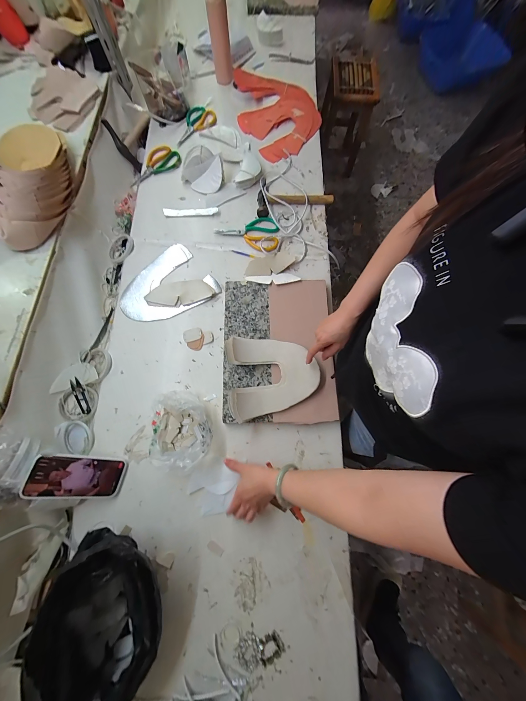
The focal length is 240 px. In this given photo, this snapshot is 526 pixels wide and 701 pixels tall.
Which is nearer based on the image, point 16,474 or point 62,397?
point 16,474

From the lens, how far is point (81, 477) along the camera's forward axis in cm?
50.7

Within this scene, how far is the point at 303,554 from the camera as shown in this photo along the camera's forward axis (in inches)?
20.68

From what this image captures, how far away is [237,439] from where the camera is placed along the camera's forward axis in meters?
0.582

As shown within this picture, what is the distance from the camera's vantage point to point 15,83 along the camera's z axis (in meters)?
0.781

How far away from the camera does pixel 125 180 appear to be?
2.572 feet

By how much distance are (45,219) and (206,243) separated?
1.252 ft

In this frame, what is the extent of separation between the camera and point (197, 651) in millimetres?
480

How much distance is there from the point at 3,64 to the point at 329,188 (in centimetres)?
163.0

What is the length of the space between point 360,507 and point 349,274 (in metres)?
1.485

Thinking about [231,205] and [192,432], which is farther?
[231,205]

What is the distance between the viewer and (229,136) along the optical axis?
847 mm

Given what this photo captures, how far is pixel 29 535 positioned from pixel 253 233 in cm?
94.1

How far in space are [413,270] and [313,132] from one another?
0.935 meters

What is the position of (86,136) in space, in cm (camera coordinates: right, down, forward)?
(-51.5, -62.6, 69.6)

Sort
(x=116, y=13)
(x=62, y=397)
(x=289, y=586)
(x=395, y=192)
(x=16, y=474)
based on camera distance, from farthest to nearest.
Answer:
1. (x=395, y=192)
2. (x=116, y=13)
3. (x=62, y=397)
4. (x=289, y=586)
5. (x=16, y=474)

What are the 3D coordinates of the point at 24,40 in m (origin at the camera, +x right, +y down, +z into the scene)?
(-0.787, -1.024, 0.786)

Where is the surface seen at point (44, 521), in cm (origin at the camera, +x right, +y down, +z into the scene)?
(-45.6, 35.6, 49.6)

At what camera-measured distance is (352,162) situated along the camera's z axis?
5.241 ft

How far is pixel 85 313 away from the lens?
25.77 inches

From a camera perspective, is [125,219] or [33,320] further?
[125,219]

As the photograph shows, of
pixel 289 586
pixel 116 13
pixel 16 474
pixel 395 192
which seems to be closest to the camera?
pixel 16 474

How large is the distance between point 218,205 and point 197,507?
0.846 m
